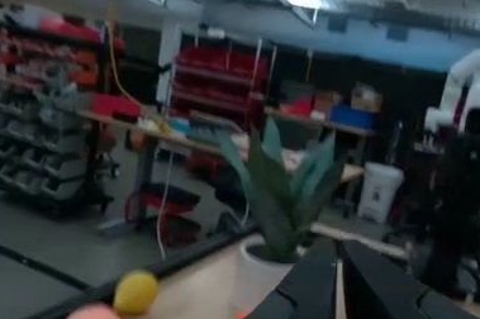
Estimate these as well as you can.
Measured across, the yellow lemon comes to 0.044 metres.
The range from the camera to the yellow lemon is 0.463 metres.
